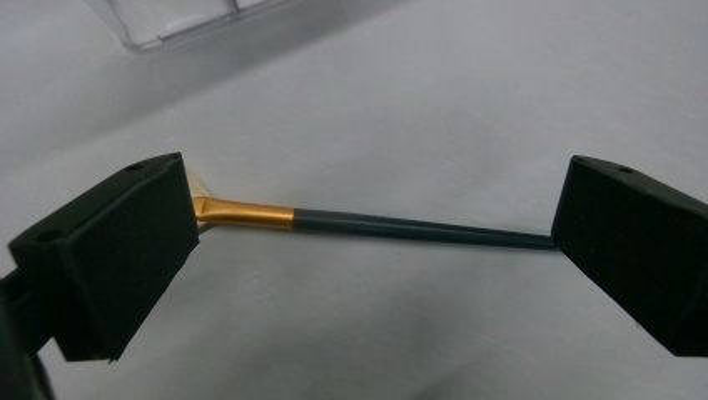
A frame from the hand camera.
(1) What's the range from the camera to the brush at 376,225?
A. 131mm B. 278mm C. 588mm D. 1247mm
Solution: A
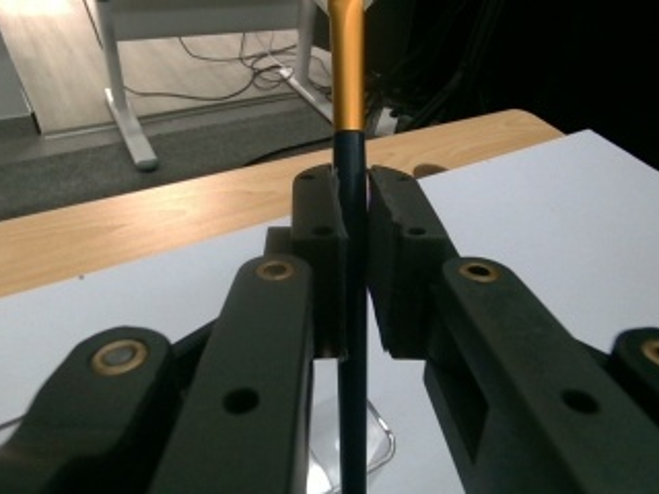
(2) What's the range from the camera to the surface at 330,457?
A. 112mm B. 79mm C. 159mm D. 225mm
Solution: D
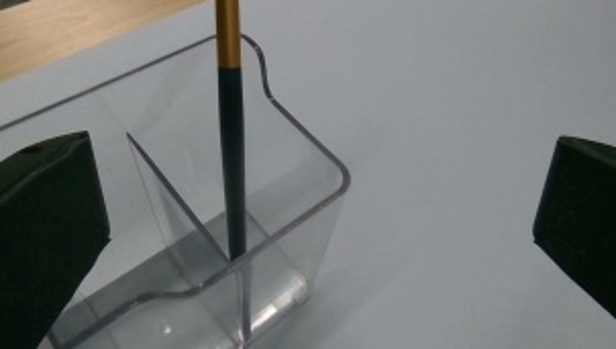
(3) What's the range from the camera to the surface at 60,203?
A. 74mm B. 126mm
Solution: A
